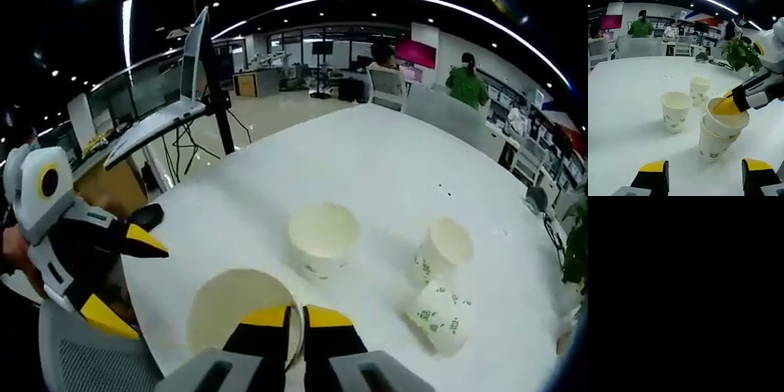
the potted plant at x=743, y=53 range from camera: 72.5 cm.
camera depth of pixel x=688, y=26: 482.0 cm.
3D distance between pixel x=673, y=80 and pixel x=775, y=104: 60.2 cm.
